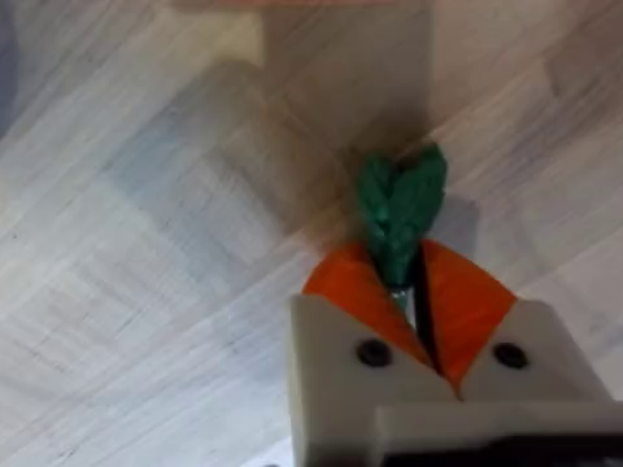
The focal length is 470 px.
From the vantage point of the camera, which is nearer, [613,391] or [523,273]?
[523,273]

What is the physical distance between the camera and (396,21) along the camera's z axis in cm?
16.6

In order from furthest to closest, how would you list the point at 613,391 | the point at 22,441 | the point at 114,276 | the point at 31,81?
1. the point at 613,391
2. the point at 22,441
3. the point at 114,276
4. the point at 31,81

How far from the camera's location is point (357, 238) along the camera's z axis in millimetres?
197

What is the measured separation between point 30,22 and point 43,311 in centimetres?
11.0

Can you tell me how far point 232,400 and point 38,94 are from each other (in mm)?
155

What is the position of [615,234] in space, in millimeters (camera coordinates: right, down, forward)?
(134, 0, 220)

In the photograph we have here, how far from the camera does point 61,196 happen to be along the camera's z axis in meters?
0.170

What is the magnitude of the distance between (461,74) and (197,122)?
9.8 cm

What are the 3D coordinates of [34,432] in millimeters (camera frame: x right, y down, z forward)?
(-130, 93, 212)

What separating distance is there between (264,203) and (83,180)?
68 mm

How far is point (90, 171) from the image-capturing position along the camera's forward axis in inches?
6.62

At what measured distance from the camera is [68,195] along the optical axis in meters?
0.170

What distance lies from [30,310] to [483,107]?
0.197 meters

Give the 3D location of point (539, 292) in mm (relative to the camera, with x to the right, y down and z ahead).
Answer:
(105, 27, 227)

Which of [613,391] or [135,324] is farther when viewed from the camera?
[613,391]

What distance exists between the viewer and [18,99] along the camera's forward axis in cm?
15.4

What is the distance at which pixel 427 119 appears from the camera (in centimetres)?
18.3

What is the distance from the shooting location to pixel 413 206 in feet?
0.618

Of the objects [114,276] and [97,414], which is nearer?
[114,276]

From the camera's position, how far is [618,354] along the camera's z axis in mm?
253

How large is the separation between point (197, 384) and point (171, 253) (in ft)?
0.226

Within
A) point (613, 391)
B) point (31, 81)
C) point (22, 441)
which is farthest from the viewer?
point (613, 391)
